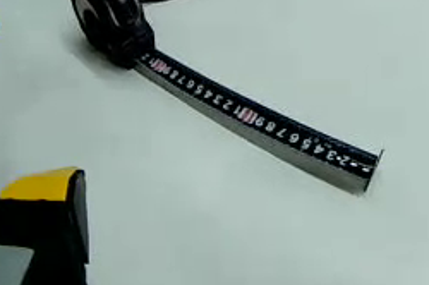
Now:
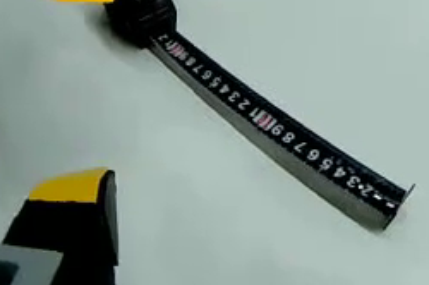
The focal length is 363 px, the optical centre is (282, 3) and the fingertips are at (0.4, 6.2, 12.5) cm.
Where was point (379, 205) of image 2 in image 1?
[357, 171]
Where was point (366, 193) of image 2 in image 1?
[344, 162]
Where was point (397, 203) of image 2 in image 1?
[371, 167]
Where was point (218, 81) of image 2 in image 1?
[202, 88]
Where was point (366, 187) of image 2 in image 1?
[343, 158]
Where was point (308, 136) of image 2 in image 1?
[287, 123]
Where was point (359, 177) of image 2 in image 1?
[336, 150]
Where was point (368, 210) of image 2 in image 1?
[347, 176]
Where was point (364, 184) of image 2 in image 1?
[341, 155]
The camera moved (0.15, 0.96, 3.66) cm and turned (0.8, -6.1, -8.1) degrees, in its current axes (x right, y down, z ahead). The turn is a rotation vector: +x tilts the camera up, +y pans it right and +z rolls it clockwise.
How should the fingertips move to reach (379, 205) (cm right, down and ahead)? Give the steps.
Match in image 1: (357, 171)
Lens distortion: too large to triangulate
Estimated depth ≈ 17.1 cm
Right of the camera ≈ 5.3 cm
Down from the camera ≈ 11.0 cm
Offset = (right, down, depth) - fingertips = (5.3, 11.0, 17.1) - (0.4, 6.2, 12.5) = (4.9, 4.8, 4.6) cm
Between the fingers? no
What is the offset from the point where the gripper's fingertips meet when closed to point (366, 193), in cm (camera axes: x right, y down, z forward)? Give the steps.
Match in image 1: (344, 162)
Lens distortion: too large to triangulate
Estimated depth ≈ 17.9 cm
Right of the camera ≈ 4.7 cm
Down from the camera ≈ 10.6 cm
Offset = (right, down, depth) - fingertips = (4.7, 10.6, 17.9) - (0.4, 6.2, 12.5) = (4.3, 4.4, 5.4) cm
Between the fingers? no
